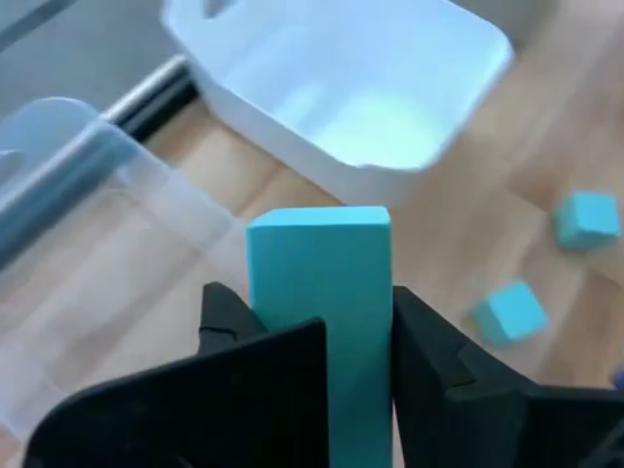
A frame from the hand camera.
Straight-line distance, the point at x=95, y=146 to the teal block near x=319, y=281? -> It's about 26.1 centimetres.
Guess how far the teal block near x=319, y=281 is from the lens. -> I'd say 9.1 centimetres.
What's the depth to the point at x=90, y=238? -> 29.6 centimetres from the camera.
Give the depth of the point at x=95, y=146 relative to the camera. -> Approximately 29.4 centimetres.
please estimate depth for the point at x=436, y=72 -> 32.6 centimetres, roughly.
